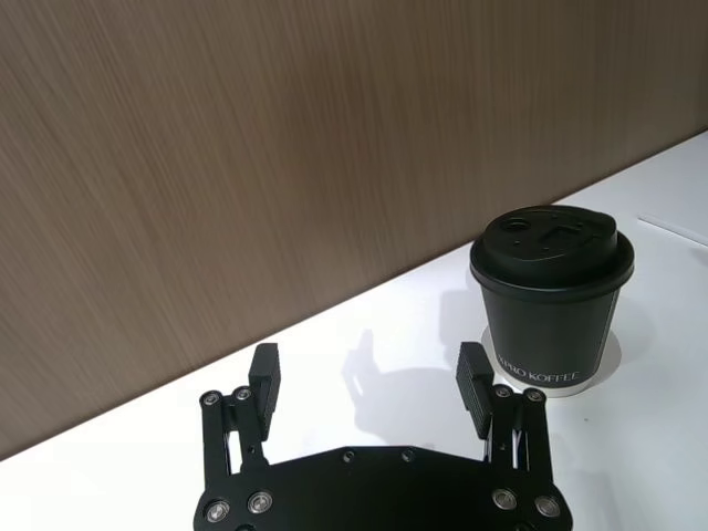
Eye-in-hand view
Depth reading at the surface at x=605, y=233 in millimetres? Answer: The surface at x=605, y=233 sits about 228 millimeters away.
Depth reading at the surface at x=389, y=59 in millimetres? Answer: The surface at x=389, y=59 sits about 357 millimeters away.
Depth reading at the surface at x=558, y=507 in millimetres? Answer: The surface at x=558, y=507 sits about 106 millimeters away.
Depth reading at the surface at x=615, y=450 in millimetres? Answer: The surface at x=615, y=450 sits about 244 millimeters away.
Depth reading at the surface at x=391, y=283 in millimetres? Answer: The surface at x=391, y=283 sits about 445 millimeters away.
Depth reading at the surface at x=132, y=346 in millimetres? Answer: The surface at x=132, y=346 sits about 355 millimeters away.
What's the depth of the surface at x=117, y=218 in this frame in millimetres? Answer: 310 millimeters from the camera.
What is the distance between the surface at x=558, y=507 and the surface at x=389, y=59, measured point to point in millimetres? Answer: The distance is about 341 millimeters.
